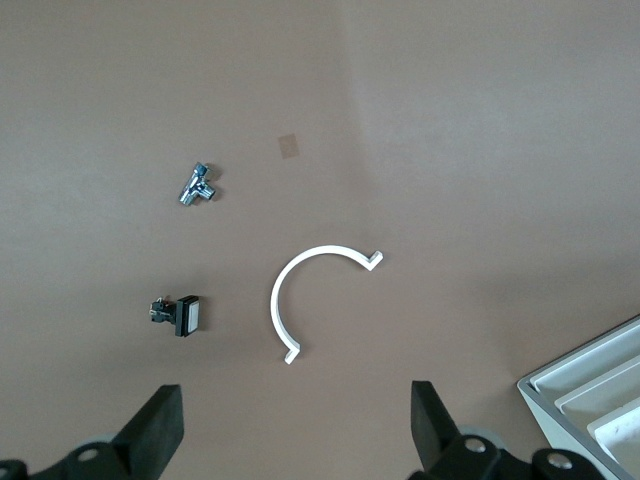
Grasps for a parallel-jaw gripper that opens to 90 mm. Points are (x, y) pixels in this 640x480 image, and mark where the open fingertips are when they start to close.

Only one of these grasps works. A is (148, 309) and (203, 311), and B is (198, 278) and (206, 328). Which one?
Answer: A

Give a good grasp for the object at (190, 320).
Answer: [[147, 316], [203, 312]]

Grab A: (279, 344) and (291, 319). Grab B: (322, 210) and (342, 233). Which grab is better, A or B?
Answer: A

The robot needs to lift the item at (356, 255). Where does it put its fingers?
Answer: [[280, 261], [296, 274]]

